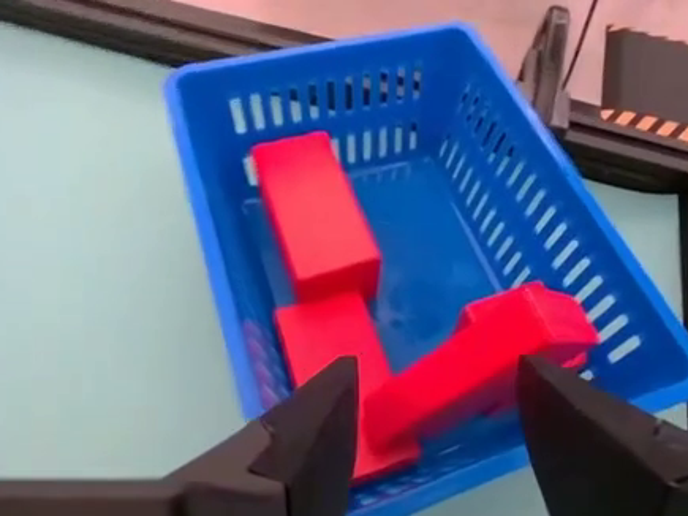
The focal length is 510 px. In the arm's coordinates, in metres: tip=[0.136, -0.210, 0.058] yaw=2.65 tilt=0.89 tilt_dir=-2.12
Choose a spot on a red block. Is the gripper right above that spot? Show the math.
Red block: pixel (473, 372)
Going straight down, the gripper lands at: (425, 402)
Offset right in the picture ≈ 0.010 m
Offset up in the picture ≈ 0.004 m
Picture right, in the arm's axes = (cos(yaw), sin(yaw)) = (cos(2.65), sin(2.65)) = (-0.882, 0.472)
Picture up, in the arm's axes = (-sin(yaw), cos(yaw)) = (-0.472, -0.882)
Move = offset right × picture right + offset up × picture up = 0.010 × (-0.882, 0.472) + 0.004 × (-0.472, -0.882) = (-0.011, 0.001) m
New position = tip + move = (0.136, -0.210) + (-0.011, 0.001) = (0.125, -0.209) m
Distance to move = √((-0.011)² + 0.001²) = 0.011 m
Lined up (within 0.02 m)? 0.011 < 0.02, so yes
